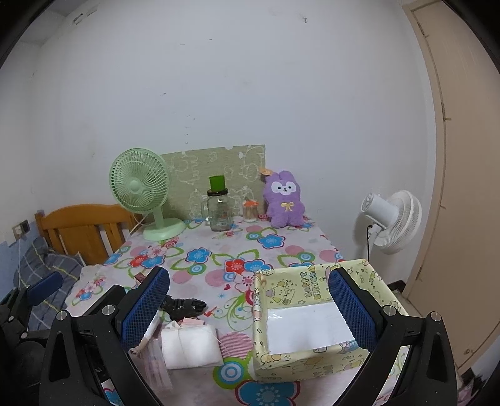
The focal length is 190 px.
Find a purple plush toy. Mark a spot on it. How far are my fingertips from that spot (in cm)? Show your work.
Where the fingertips would meet: pixel (250, 267), depth ≈ 12.9 cm
Purple plush toy: pixel (282, 190), depth ≈ 67.0 cm
Forward = object depth − fingertip depth = 67.0 − 12.9 = 54.1 cm
Right of the fingertips ≈ 11.7 cm
Down from the fingertips ≈ -11.8 cm
Distance = √(forward² + right² + down²) = √(54.1² + 11.7² + (-11.8)²) = 56.6 cm
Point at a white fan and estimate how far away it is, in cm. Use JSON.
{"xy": [396, 217], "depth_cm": 61.4}
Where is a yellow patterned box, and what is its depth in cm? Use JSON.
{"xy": [294, 286], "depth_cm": 29.3}
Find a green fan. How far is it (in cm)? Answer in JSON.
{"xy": [139, 182], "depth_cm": 50.3}
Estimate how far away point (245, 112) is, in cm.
66.1
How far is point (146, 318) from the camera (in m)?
0.074
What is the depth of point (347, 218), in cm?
83.0
